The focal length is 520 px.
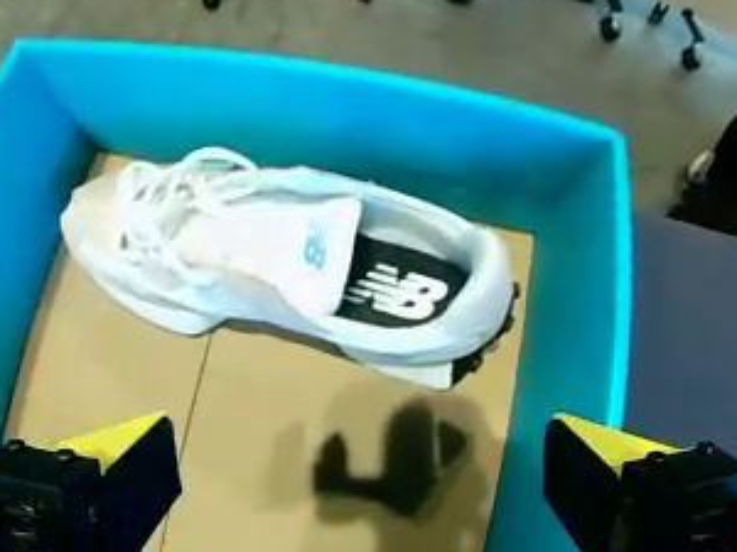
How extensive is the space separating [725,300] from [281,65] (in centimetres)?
39.6

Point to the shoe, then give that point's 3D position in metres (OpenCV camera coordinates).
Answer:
(293,266), at (-0.038, -0.005, 0.259)

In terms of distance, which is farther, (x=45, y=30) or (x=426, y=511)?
(x=45, y=30)

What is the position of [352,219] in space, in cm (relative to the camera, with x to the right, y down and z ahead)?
(-0.8, -2.9, 26.3)

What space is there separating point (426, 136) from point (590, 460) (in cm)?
22.0

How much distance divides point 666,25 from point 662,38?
9.1cm

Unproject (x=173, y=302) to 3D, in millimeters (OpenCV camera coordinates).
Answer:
(-116, 17, 293)

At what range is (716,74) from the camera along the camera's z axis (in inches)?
57.68

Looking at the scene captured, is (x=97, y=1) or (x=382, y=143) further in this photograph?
(x=97, y=1)

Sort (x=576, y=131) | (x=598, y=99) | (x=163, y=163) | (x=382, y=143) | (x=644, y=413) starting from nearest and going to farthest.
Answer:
(x=576, y=131) < (x=382, y=143) < (x=644, y=413) < (x=163, y=163) < (x=598, y=99)

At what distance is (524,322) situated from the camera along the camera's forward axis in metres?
0.351

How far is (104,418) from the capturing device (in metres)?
0.317

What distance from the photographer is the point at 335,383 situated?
0.334m

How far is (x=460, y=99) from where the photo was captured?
246 mm

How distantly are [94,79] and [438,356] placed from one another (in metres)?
0.268

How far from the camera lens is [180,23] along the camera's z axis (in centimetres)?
139.9

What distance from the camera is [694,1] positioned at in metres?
1.359

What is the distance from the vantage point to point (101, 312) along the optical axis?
33.9cm
